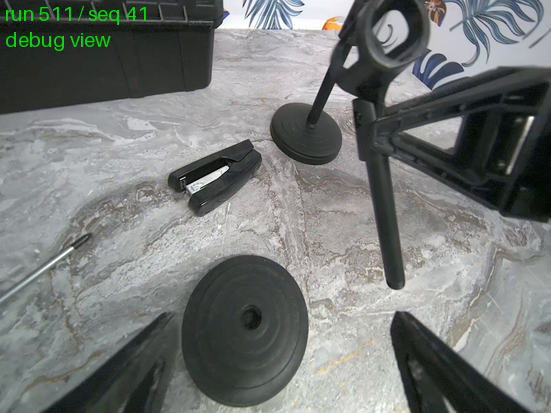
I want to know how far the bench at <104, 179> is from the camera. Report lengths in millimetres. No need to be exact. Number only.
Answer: 252
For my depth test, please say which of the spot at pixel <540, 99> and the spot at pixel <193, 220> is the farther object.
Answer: spot at pixel <193, 220>
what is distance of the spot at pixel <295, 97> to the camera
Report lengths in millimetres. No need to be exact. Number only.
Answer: 408
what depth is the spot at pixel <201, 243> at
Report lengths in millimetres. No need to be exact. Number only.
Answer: 245
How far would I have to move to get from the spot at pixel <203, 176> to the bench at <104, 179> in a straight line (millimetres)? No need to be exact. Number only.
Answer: 100
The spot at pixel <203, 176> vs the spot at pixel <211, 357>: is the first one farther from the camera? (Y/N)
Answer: Y
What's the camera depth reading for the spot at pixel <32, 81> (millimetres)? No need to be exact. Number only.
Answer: 236
